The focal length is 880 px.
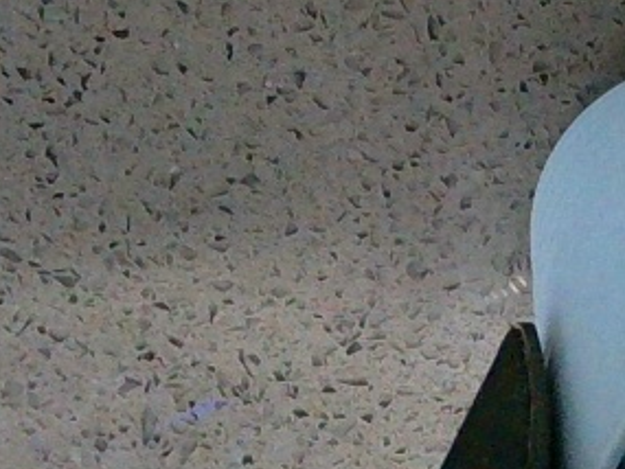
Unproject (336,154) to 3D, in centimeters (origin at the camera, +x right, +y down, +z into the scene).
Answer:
(0.5, -1.5, 16.0)

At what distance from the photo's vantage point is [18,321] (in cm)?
16.8

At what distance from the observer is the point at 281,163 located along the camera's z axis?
161 mm

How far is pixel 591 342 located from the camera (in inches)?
3.21

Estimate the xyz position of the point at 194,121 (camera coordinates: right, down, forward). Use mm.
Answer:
(-21, -20, 161)

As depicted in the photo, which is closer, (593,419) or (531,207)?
(593,419)

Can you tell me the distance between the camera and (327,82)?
15.8 cm

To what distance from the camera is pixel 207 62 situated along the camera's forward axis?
15.9 cm

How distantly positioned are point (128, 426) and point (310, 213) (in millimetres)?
51

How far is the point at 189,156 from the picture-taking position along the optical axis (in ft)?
0.530

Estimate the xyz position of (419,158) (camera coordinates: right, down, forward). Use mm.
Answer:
(20, -14, 159)

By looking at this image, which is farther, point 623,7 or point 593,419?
point 623,7

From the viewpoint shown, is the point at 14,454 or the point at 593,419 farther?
the point at 14,454

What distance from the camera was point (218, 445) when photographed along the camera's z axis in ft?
0.553

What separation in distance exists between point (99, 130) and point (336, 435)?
7.0cm

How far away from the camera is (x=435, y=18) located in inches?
6.12

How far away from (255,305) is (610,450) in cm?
10.1

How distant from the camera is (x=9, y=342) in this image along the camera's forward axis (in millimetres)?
168

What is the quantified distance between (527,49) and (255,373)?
7.8 centimetres
